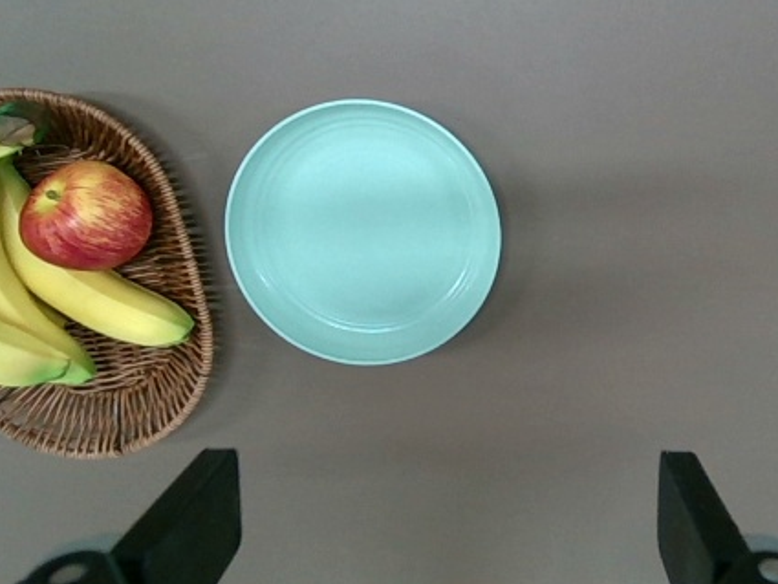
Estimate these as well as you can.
Q: If the apple were nudged toward the picture's centre line, which way would it travel, left or right?
[a] left
[b] right
A: [b] right
Q: What sign is the apple's horizontal offset from centre if rightward counts as positive, negative or positive?
[a] negative
[b] positive
A: [a] negative
